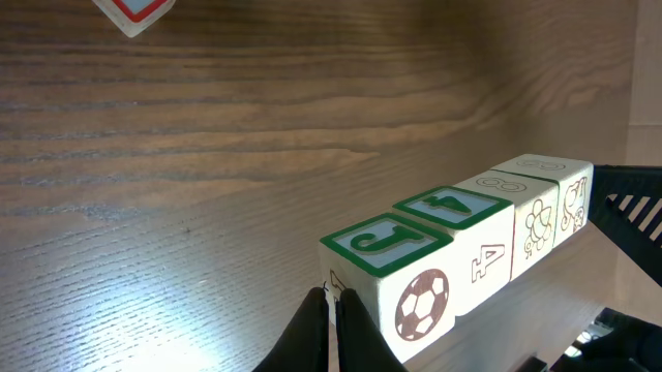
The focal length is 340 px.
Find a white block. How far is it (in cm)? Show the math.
Position in the image: (532, 192)
Opposite edges: (499, 172), (546, 254)
Apparent span = sqrt((546 - 499)^2 + (254 - 172)^2) = 95 px
Physical span ≈ 3.7 cm
Distance from the camera = focal length * physical span / apparent span = 340 * 3.7 / 95 = 13.2 cm
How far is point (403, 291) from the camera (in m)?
0.087
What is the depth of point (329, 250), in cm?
9.8
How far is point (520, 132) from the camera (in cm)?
41.8
